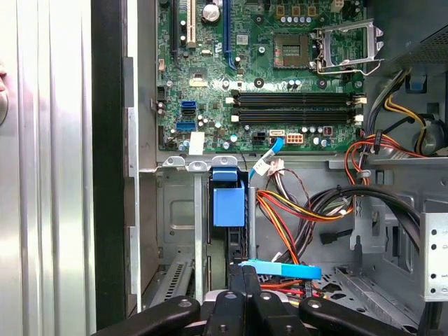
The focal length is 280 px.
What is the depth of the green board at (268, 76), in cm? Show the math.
Actual size ≈ 24.1 cm
Opposite edges: (157, 76), (361, 76)
Apparent size = 361 - 157 = 204 px
Depth = focal length * actual size / apparent size = 280 * 24.1 / 204 = 33.1 cm
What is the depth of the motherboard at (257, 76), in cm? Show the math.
Actual size ≈ 24.3 cm
Opposite edges: (157, 76), (362, 76)
Apparent size = 362 - 157 = 205 px
Depth = focal length * actual size / apparent size = 280 * 24.3 / 205 = 33.2 cm
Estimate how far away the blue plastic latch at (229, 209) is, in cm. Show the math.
Actual size ≈ 2.6 cm
Opposite edges: (229, 188), (229, 226)
Apparent size = 226 - 188 = 38 px
Depth = focal length * actual size / apparent size = 280 * 2.6 / 38 = 19.2 cm
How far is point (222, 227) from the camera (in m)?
0.193
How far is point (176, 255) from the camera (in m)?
0.345
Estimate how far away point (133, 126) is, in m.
0.177
